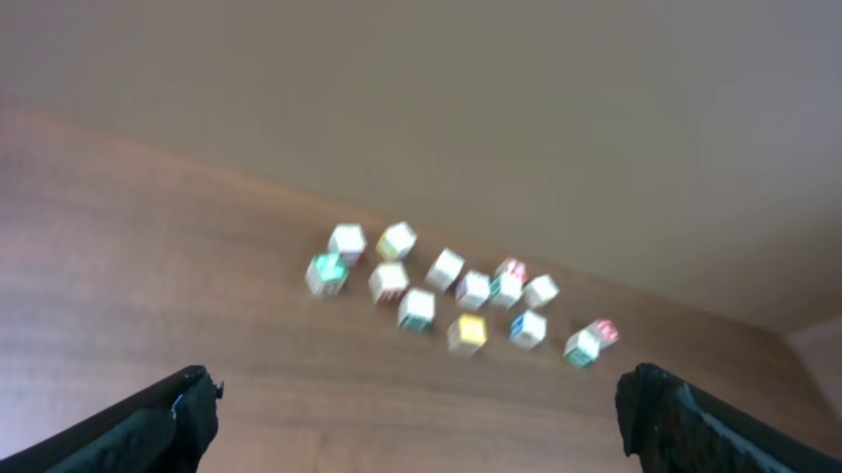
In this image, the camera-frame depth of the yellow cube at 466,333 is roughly 47 cm.
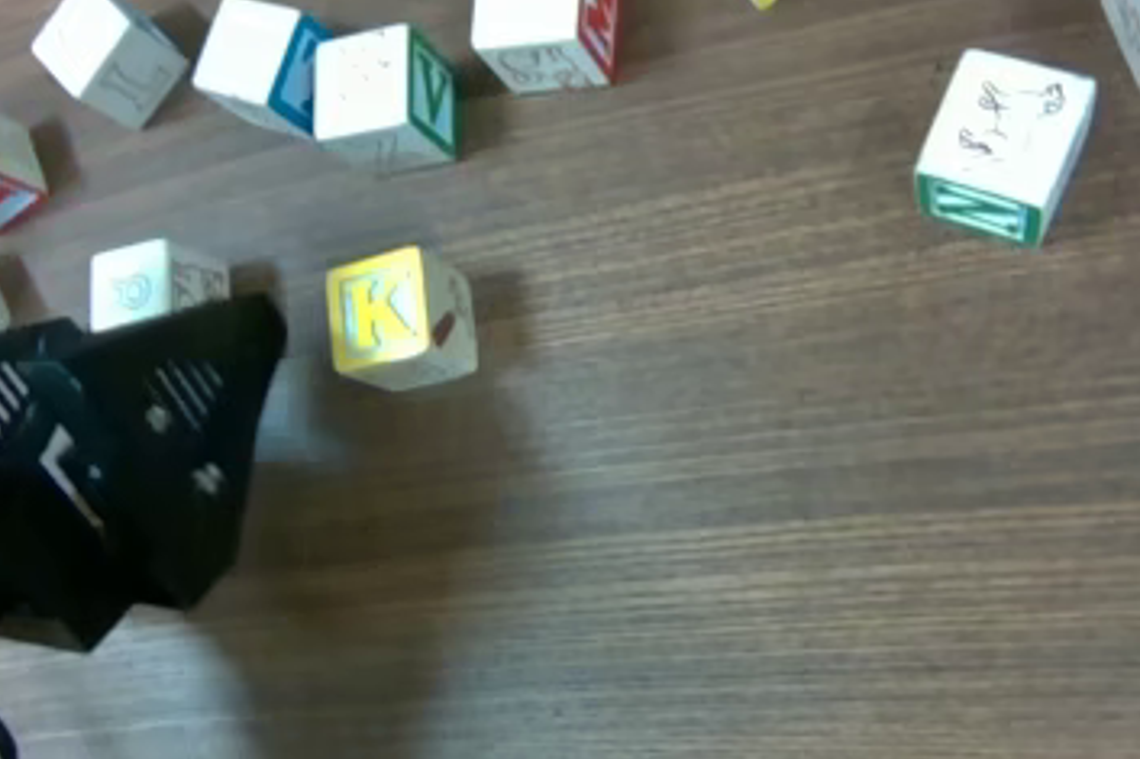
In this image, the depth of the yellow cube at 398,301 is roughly 28 cm.
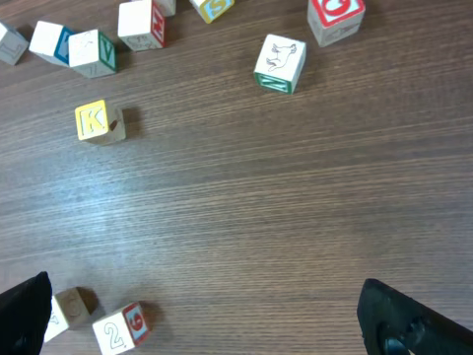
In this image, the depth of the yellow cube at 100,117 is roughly 27 cm.
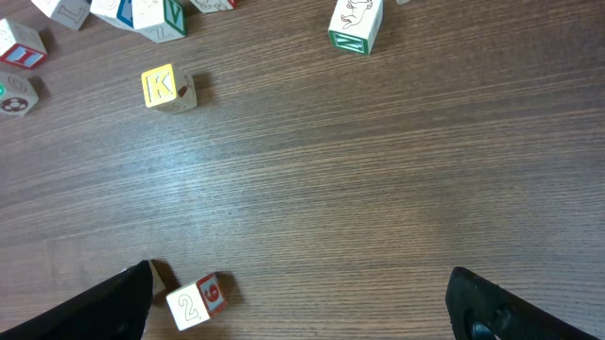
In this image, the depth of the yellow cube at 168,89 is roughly 24 cm.
